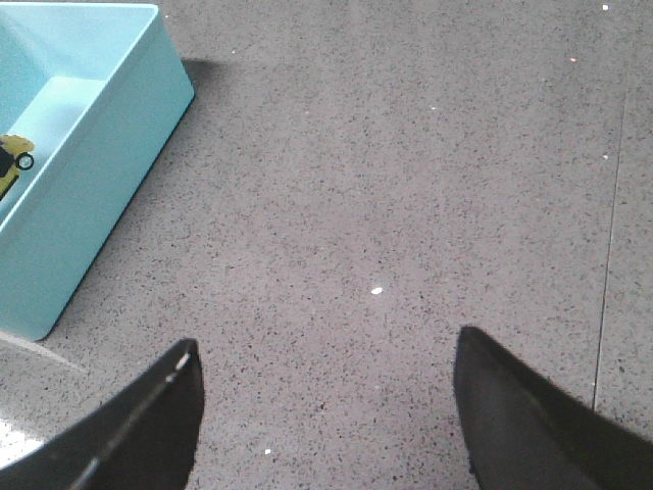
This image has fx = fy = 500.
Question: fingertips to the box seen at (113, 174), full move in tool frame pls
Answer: left 198 millimeters, then down 41 millimeters, then forward 353 millimeters

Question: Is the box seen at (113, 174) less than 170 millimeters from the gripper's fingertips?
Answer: nope

